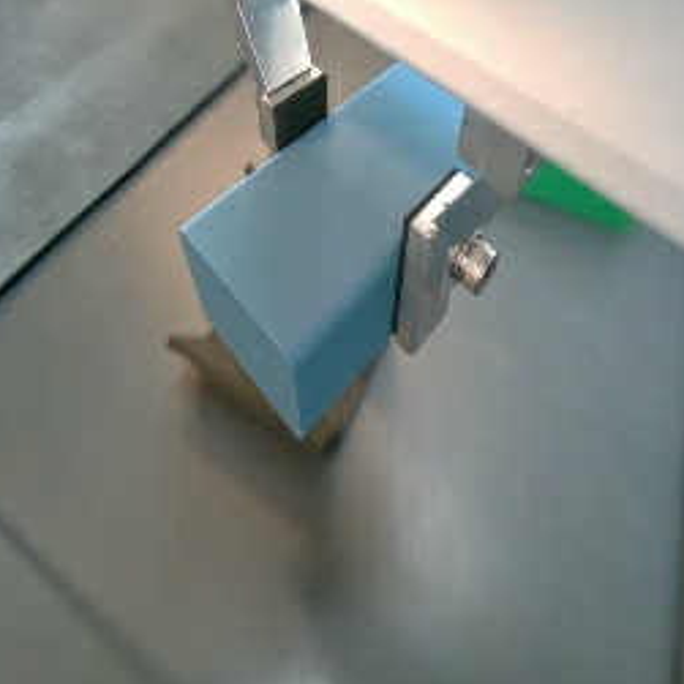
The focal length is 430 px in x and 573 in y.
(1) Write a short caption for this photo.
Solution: Gripper at work above a metal surface
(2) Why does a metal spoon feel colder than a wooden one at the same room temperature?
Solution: Metal conducts heat away from your hand faster than wood does.
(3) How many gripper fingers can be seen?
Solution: Two
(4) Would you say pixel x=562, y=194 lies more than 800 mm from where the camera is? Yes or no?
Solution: no
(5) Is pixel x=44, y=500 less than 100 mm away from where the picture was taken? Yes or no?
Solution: no
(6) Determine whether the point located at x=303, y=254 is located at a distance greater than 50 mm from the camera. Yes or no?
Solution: yes
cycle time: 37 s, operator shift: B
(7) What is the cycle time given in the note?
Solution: 37 s
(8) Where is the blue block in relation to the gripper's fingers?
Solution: The blue block is between the two gripper fingers.
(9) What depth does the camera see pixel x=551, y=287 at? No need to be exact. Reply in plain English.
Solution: Depth: 352 mm.
